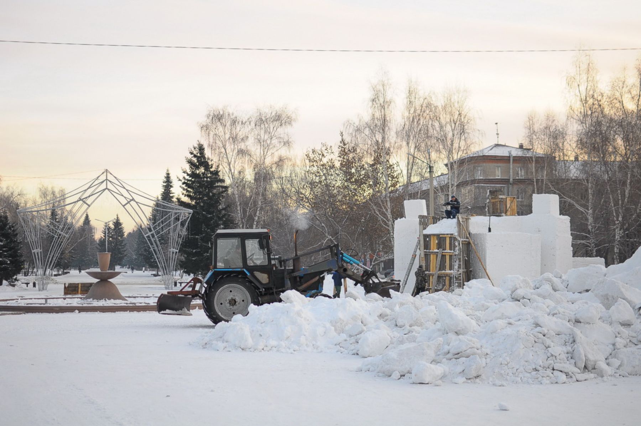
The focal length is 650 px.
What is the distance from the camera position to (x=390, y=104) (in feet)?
104

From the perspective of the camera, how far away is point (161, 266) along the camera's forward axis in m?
33.7

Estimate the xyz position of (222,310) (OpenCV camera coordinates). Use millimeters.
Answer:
(-2084, 2065, 13742)

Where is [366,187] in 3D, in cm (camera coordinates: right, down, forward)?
(268, -148, 3725)

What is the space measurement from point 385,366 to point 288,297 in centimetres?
406

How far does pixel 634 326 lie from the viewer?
920 centimetres

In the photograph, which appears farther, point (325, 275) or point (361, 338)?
point (325, 275)

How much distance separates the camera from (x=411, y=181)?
36312 millimetres

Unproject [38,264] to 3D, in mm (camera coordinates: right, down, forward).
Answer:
(-14434, 2623, 33094)

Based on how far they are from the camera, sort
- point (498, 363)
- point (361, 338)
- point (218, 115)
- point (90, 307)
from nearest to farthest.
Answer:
point (498, 363) < point (361, 338) < point (90, 307) < point (218, 115)

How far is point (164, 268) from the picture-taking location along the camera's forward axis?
115ft

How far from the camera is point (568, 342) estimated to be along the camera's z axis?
8.60m

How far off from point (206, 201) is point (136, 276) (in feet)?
98.1

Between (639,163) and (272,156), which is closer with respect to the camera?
(639,163)

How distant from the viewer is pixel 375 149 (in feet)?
106

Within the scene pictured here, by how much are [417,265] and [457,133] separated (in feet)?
45.8

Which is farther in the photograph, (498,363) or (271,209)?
(271,209)

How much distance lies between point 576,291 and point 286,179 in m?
34.3

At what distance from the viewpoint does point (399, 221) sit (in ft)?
72.1

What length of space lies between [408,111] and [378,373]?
25.4 m

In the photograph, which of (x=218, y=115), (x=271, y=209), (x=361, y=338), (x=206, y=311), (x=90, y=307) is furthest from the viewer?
(x=271, y=209)

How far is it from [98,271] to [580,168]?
26.3 m

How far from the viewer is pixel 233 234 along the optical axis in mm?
14281
